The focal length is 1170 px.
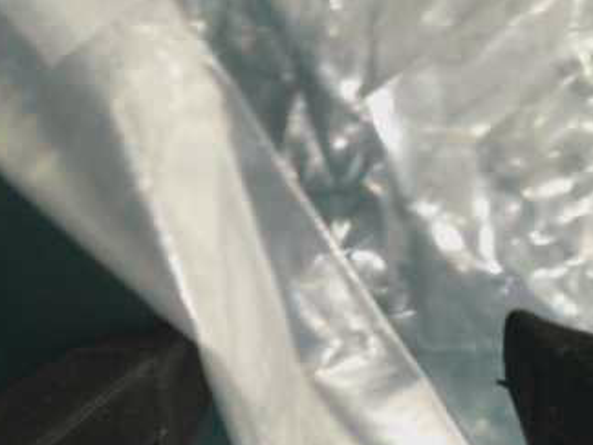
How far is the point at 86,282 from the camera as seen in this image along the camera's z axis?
0.163 m

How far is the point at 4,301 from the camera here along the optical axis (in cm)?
15.8

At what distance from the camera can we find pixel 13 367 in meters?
0.164

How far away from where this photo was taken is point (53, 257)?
0.162 meters

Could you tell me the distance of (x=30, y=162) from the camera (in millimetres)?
161
